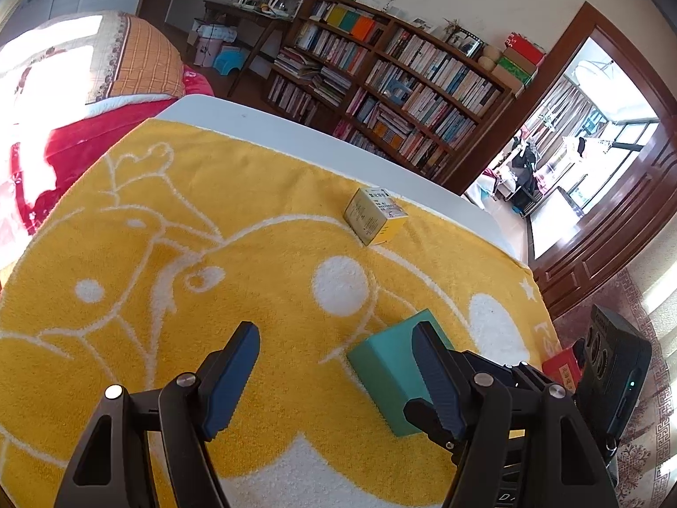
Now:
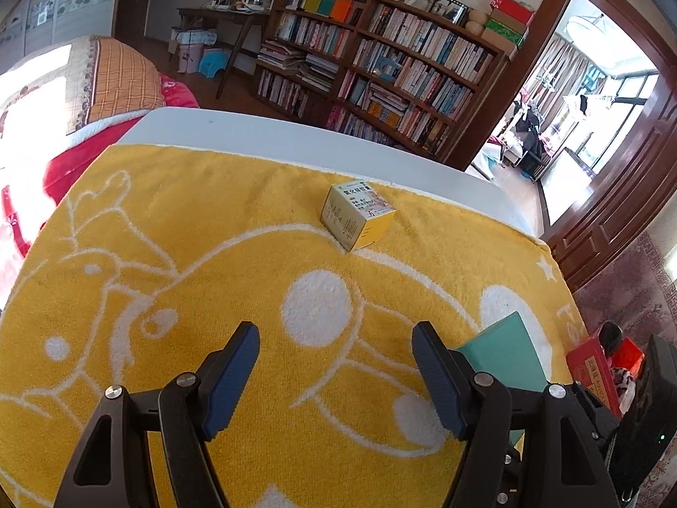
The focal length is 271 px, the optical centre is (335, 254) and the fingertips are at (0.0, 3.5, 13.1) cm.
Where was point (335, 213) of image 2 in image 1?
[359, 211]
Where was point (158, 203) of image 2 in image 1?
[200, 178]
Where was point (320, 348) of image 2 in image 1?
[344, 317]
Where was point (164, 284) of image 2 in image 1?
[210, 246]
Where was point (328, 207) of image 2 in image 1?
[353, 206]
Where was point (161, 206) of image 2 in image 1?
[204, 180]
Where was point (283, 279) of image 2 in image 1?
[314, 259]
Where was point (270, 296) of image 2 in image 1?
[303, 270]
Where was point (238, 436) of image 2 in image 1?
[273, 385]
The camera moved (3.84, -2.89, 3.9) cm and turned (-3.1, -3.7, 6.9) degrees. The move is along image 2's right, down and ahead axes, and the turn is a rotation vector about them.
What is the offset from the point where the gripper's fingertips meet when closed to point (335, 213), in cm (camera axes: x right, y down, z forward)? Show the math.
In image 1: (359, 211)
Lens distortion: small
Corrected for the turn = (359, 211) rotated by (3.1, 3.7, -6.9) degrees = (371, 192)
Shift in x = 371 − 335 = 36 px
Pixels from centre = 371 − 335 = 36 px
Depth = (focal length × move right − pixels from centre × move ahead) ÷ shift = (271 × 3.84 − 36 × 3.9) ÷ 36 = (1040.64 − 140.4) ÷ 36 = 900.24 ÷ 36 = 25.0 cm
Right of the camera = (x − centre x) × depth ÷ focal length = (335 − 335) × 25.0 ÷ 271 = 0.0 cm
Down from the camera = (y − centre y) × depth ÷ focal length = (213 − 254) × 25.0 ÷ 271 = -3.8 cm
From the fingertips = (right, down, depth) − fingertips = (0.0, -3.8, 25.0) − (0.0, 3.5, 13.1) = (0.0, -7.3, 11.9) cm
Between the fingers? no
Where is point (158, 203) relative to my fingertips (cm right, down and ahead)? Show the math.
In image 1: (200, 178)
Lens distortion: too large to triangulate
Depth ≈ 22.1 cm
Right of the camera ≈ -17.4 cm
Down from the camera ≈ -5.0 cm
From the fingertips = (right, down, depth) − fingertips = (-17.4, -5.0, 22.1) − (0.0, 3.5, 13.1) = (-17.4, -8.5, 9.0) cm
Between the fingers? no
